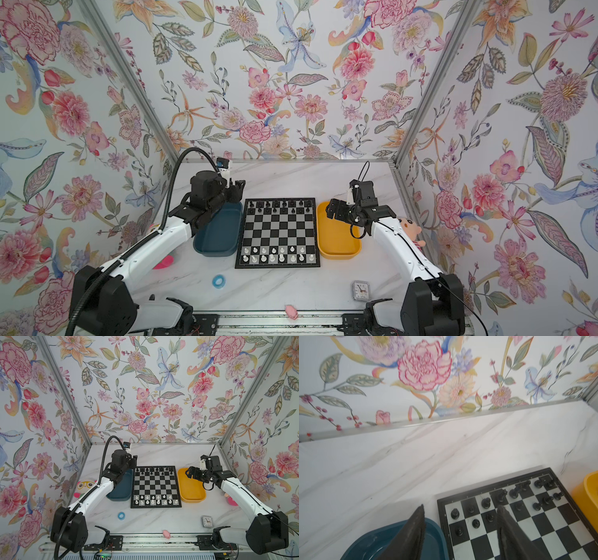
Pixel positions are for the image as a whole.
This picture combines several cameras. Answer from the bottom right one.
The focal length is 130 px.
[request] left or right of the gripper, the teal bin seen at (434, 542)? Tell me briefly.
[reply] Should be left.
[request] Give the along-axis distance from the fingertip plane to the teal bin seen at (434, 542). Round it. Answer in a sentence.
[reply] It's 9 centimeters.
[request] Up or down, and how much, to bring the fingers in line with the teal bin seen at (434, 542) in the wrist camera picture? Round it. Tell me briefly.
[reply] 21 centimeters down relative to the gripper axis.
